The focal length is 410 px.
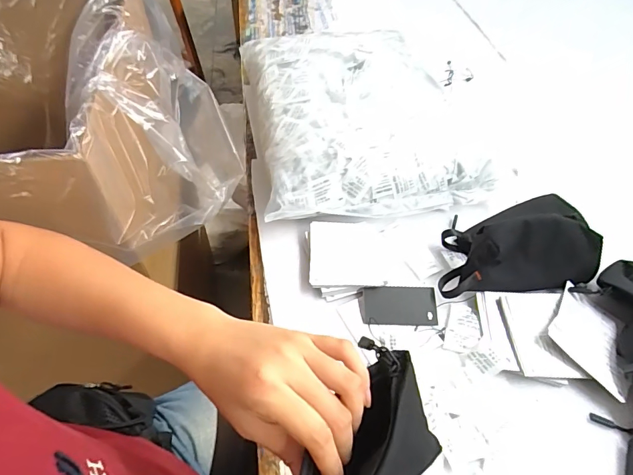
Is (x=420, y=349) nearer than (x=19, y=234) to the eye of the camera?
No

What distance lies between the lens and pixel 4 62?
0.68 meters

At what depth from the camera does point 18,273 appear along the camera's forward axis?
0.31 meters

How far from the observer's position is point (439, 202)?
0.61m

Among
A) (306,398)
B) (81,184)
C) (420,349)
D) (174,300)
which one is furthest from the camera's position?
(420,349)

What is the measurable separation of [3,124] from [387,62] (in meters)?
0.75

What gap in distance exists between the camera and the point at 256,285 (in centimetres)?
54.8

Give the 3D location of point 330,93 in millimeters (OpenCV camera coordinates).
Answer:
(23, -230, 652)

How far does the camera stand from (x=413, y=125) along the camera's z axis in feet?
2.02

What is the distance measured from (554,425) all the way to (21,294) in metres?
0.52

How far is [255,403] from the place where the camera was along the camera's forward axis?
0.23 metres

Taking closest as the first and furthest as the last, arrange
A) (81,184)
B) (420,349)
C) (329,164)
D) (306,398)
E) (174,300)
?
1. (306,398)
2. (174,300)
3. (81,184)
4. (420,349)
5. (329,164)

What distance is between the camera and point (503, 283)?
52.4 cm

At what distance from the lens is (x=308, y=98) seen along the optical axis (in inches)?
25.64

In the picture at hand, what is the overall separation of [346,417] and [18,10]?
0.82 metres

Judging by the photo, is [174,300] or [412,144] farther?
[412,144]

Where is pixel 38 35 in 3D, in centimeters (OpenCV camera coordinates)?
(-46.3, -33.7, 67.9)

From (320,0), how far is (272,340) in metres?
1.23

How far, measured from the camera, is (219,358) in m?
0.26

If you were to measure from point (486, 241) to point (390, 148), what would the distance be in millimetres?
196

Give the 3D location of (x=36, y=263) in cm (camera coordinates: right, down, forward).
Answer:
(-21.8, 2.1, 31.8)

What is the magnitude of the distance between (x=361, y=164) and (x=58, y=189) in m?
0.37

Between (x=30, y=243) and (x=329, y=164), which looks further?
(x=329, y=164)
